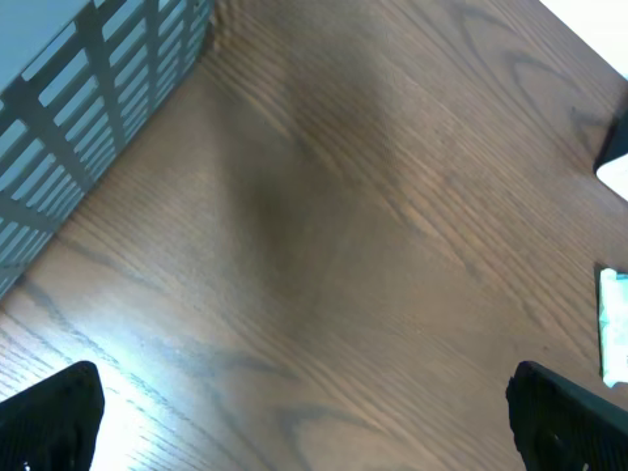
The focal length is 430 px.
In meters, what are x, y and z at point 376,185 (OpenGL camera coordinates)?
(0.062, 0.050, -0.428)

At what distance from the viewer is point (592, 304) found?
48.8cm

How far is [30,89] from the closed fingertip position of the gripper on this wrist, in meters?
0.14

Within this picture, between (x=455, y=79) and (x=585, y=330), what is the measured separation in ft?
1.03

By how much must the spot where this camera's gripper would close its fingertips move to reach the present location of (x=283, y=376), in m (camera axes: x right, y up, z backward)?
(-0.024, -0.092, -0.283)

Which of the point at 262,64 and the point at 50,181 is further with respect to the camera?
the point at 262,64

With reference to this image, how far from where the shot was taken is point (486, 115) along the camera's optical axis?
0.48 m

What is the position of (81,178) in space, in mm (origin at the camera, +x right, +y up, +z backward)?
(-164, 40, -294)

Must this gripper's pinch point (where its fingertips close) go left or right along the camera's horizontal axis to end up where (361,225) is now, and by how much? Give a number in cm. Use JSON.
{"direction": "right", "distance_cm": 5.0}

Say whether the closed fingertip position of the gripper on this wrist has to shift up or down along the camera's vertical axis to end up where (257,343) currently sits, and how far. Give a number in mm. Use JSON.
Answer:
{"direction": "down", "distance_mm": 62}

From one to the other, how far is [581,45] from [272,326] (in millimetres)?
510

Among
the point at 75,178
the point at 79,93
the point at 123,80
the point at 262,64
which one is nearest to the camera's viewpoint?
the point at 79,93

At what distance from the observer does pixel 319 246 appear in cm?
40.3

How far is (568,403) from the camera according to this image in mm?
76

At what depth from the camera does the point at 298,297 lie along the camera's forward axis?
1.282ft

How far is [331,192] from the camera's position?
413mm

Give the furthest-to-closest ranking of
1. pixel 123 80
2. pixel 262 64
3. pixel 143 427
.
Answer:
pixel 262 64, pixel 143 427, pixel 123 80

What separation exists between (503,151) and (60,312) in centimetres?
46.5

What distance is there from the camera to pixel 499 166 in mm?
474

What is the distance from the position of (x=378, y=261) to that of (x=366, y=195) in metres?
0.07

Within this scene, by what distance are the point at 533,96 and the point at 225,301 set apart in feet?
1.38

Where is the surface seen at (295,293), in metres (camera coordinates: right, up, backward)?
(-0.018, -0.053, -0.390)

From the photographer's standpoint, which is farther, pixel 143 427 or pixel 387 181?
pixel 387 181

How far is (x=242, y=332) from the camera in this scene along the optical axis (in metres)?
0.37

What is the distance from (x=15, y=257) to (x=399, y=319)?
323 mm

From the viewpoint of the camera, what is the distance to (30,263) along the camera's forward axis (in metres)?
0.33
